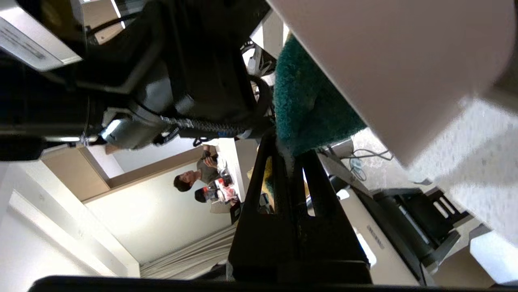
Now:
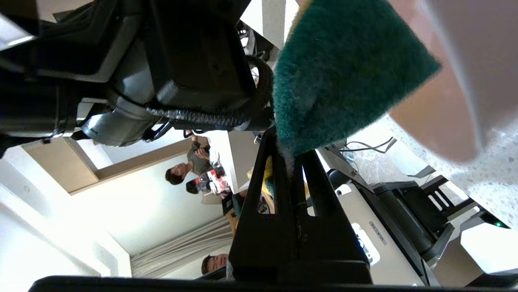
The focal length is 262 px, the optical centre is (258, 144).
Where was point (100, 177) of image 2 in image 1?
[112, 185]
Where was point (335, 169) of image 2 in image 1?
[333, 175]
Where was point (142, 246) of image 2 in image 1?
[152, 255]
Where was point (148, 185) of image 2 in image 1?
[157, 193]
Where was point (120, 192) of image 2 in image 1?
[131, 200]
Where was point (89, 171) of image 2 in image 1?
[101, 180]
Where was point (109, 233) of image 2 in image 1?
[119, 241]
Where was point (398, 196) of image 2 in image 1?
[399, 202]
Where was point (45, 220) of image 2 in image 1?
[58, 228]
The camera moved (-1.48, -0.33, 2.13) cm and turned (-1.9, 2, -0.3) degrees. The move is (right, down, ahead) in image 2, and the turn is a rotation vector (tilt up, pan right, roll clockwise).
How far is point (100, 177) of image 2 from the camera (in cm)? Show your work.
In image 1: (112, 185)
Lens distortion: small
Corrected for the turn = (112, 185) rotated by (1.9, -2, 0.3) degrees = (100, 176)
Disparity in y = 176 − 177 = -1 px, too small to triangulate
Depth by eye ≈ 344.0 cm
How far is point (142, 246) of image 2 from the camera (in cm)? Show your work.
In image 1: (152, 255)
Lens distortion: small
Corrected for the turn = (152, 255) rotated by (1.9, -2, 0.3) degrees = (142, 246)
Disparity in x = 142 − 142 = 0 px, too small to triangulate
Depth by eye ≈ 453.5 cm
